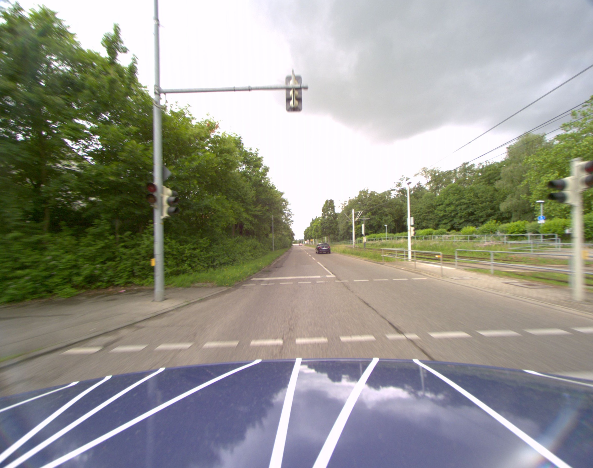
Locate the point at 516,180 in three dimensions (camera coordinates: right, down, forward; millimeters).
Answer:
(38686, -9290, 40084)

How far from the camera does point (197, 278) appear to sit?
9.22m

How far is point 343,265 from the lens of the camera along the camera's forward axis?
1619cm

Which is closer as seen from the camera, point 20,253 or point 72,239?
point 20,253

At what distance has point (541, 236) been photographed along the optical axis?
20087 mm

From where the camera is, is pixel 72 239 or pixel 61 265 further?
pixel 72 239

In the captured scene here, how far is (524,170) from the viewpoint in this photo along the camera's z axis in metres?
40.0

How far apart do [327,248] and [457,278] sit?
19.9 m

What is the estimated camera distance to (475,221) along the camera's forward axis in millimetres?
55569

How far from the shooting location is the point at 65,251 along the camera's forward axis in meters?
7.13

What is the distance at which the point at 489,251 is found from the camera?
61.4ft

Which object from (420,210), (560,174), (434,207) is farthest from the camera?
(420,210)

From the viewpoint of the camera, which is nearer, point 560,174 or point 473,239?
point 473,239

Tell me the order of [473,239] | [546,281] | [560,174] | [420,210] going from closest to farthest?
[546,281]
[473,239]
[560,174]
[420,210]

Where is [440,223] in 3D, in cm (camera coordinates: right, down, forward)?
(3899, -283, 6160)

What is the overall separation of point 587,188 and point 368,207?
69622 millimetres

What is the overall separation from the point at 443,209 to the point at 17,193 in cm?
7076

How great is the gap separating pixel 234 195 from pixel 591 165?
150 ft

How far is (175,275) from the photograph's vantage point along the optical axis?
9618 millimetres

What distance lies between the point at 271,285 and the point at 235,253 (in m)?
4.91

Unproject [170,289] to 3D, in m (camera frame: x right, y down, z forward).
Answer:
(-4.61, 2.03, 8.29)

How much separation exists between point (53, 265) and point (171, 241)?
3424 millimetres

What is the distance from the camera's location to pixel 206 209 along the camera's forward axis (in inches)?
391
